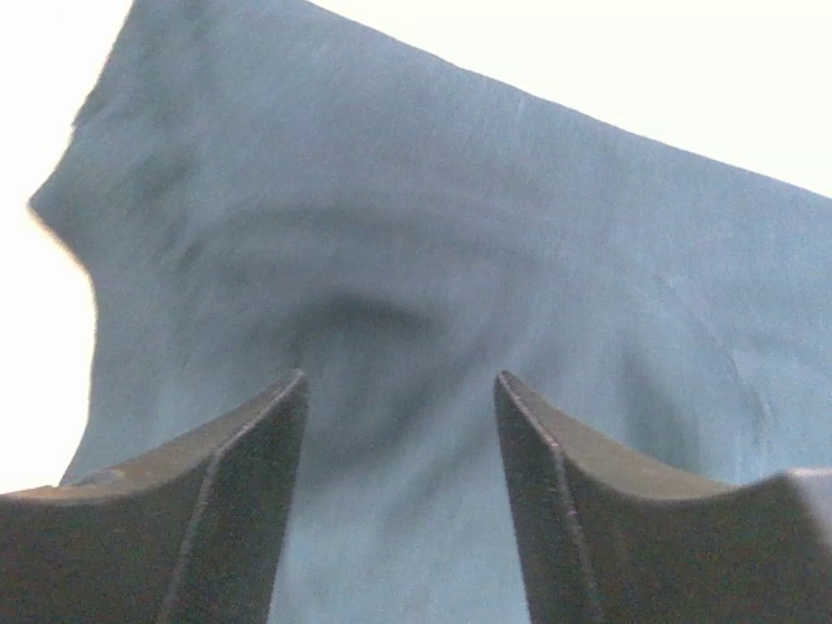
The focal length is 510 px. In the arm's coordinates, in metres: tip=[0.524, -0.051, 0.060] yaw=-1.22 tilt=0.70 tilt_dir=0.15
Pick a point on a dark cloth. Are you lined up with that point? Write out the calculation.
Dark cloth: pixel (284, 191)
Going straight down, the gripper lands at: (385, 341)
Error right in the picture ~ -0.034 m
Error up in the picture ~ 0.054 m
Picture right, in the arm's axes = (cos(yaw), sin(yaw)) = (cos(-1.22), sin(-1.22)) = (0.344, -0.939)
Picture up, in the arm's axes = (-sin(yaw), cos(yaw)) = (0.939, 0.344)
Move = error right * picture right + error up * picture up = -0.034 * (0.344, -0.939) + 0.054 * (0.939, 0.344) = (0.039, 0.051) m
Goal = tip + move = (0.524, -0.051) + (0.039, 0.051) = (0.563, 0.000) m
Length of the move = sqrt(0.039**2 + 0.051**2) = 0.064 m
Lined up (within 0.02 m)? 0.064 >= 0.02, so no
